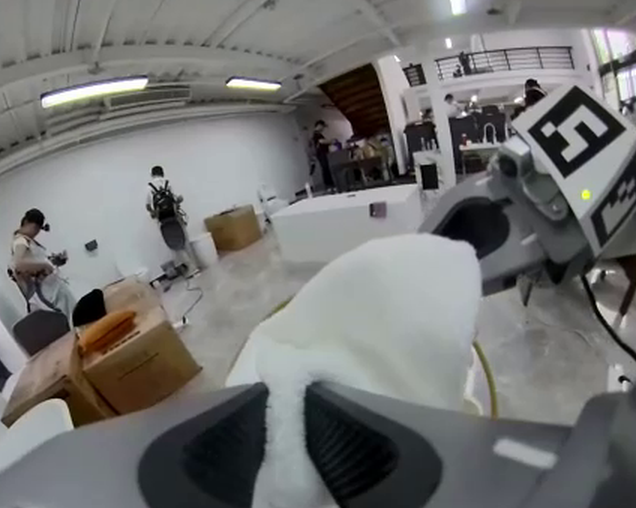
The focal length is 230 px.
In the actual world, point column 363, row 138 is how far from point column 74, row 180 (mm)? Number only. 5491
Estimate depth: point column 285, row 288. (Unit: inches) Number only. 78.2
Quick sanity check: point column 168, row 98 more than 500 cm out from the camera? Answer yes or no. No
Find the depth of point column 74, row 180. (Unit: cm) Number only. 187.4
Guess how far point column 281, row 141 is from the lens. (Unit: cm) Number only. 520.7
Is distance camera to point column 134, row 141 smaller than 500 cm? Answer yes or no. Yes
